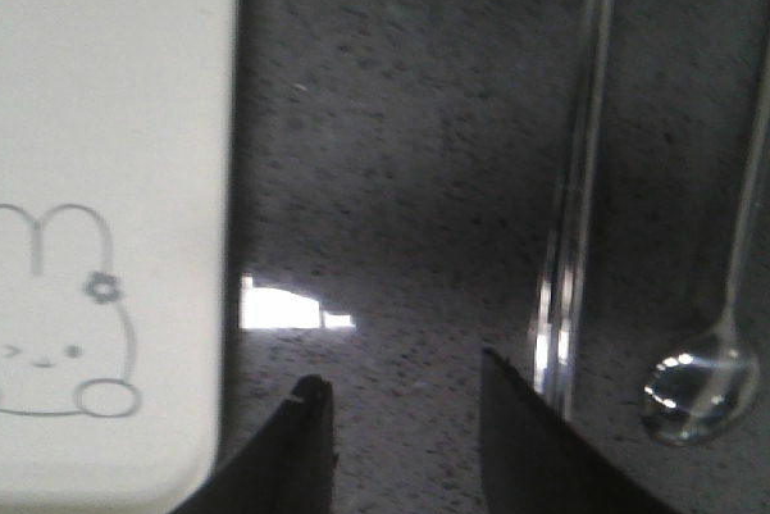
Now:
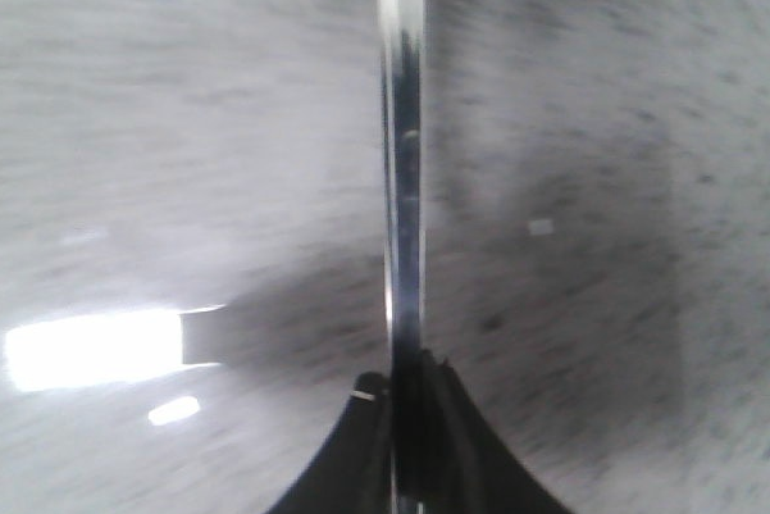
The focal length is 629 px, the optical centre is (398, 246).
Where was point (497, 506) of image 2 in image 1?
on the gripper
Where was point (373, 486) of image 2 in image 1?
on the gripper
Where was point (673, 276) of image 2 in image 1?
out of view
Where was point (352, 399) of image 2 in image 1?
on the gripper
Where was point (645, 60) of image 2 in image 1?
out of view
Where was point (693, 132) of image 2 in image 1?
out of view
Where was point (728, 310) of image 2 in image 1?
out of view
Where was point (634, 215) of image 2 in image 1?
out of view
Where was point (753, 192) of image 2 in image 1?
out of view
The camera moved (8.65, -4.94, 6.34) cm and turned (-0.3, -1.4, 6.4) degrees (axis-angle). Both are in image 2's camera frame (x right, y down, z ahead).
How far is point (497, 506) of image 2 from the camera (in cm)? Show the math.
Same point in image 1: it moves with the camera, so can't triangulate
Estimated depth: about 7.2 cm
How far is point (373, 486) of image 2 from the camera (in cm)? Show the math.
Same point in image 1: it moves with the camera, so can't triangulate
Estimated depth: about 7.7 cm
